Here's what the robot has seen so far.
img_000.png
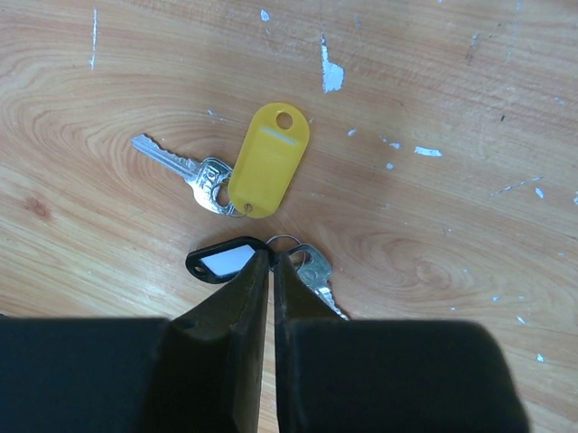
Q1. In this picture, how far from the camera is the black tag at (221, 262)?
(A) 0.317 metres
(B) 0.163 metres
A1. (B)

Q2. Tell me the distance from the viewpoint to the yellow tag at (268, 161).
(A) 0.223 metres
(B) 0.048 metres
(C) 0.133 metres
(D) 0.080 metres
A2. (C)

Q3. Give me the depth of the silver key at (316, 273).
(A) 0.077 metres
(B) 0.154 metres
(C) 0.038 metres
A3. (B)

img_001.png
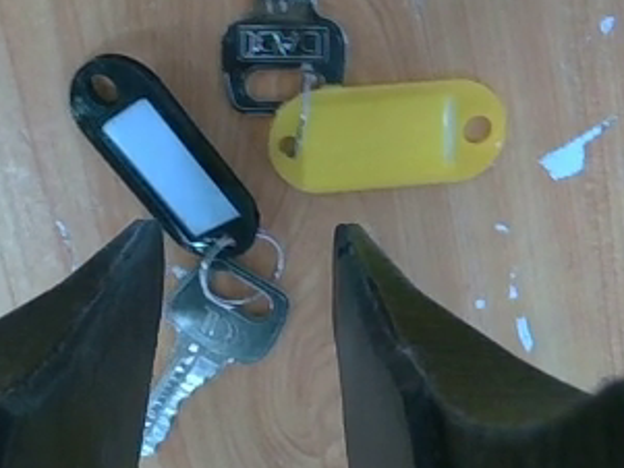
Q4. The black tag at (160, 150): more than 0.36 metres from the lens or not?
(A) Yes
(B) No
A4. (B)

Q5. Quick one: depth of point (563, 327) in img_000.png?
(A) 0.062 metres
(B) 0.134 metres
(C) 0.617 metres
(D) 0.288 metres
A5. (B)

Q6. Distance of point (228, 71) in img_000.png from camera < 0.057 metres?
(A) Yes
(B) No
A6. (B)

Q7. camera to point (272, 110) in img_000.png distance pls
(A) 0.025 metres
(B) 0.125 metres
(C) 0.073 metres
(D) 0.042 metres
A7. (B)

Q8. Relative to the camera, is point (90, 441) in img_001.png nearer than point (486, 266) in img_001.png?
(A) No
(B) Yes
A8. (B)

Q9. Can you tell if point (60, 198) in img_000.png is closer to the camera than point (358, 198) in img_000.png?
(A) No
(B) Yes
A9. (A)

